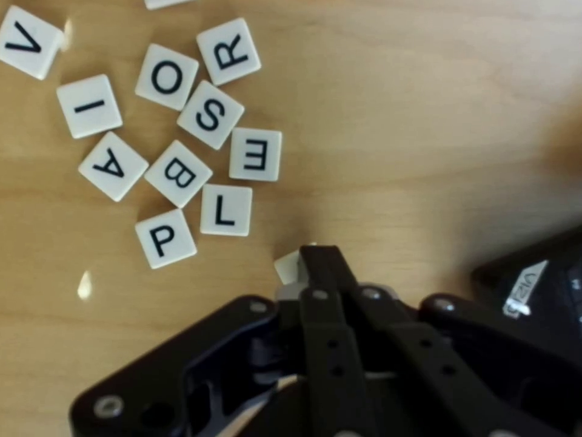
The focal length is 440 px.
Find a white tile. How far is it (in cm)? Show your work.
Position in the image: (28, 43)
Opposite edges: (0, 29), (54, 56)
Span in the image = √((54 − 0)² + (56 − 29)²) = 60 px
Real span ≈ 2.0 cm
Depth = focal length × real span / span in the image = 440 × 2.0 / 60 = 14.7 cm
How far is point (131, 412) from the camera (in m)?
0.084
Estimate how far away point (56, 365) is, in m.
0.176
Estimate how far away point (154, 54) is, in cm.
15.8
